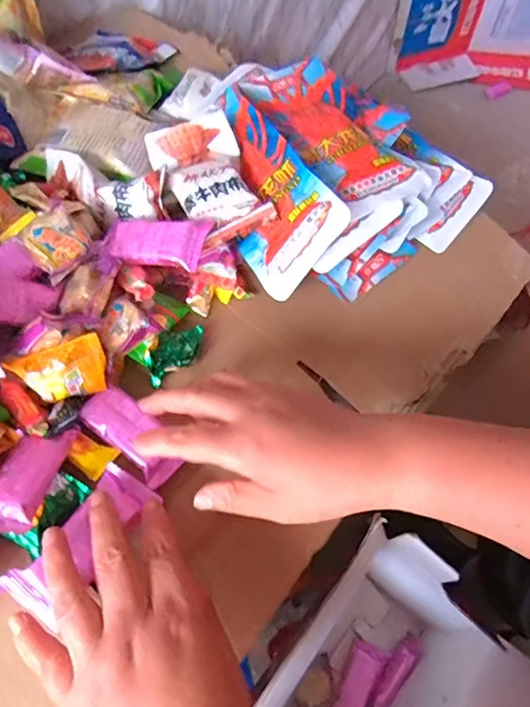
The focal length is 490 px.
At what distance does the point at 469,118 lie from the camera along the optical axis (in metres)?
1.397

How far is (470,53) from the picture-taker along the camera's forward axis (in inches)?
55.23

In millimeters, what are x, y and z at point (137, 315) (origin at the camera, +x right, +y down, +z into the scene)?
(-98, -29, 376)

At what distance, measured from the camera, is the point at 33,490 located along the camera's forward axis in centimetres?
29.6

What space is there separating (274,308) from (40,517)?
24.5 cm

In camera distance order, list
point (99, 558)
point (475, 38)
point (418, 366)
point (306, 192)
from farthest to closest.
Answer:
point (475, 38) > point (418, 366) > point (306, 192) > point (99, 558)

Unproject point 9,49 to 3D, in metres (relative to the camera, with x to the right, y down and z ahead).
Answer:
(-0.225, -0.268, 0.432)

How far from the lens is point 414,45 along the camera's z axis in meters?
1.350

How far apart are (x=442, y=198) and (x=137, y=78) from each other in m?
0.347

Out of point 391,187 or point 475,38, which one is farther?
point 475,38

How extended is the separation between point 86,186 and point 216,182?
0.373 ft

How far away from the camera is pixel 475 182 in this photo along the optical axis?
50.5 centimetres

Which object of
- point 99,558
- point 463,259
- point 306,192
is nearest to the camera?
point 99,558

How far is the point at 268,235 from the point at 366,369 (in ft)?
0.474

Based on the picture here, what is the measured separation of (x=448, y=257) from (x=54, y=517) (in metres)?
0.422

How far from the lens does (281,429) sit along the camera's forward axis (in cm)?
29.7

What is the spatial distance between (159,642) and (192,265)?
249 mm

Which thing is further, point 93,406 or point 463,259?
point 463,259

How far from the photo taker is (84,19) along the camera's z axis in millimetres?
637

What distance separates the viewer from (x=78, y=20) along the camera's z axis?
2.074ft

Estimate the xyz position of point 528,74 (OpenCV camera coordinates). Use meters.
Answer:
(0.751, -0.797, 1.396)

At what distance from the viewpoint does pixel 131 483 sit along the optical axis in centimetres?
34.7

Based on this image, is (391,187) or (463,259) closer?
(391,187)
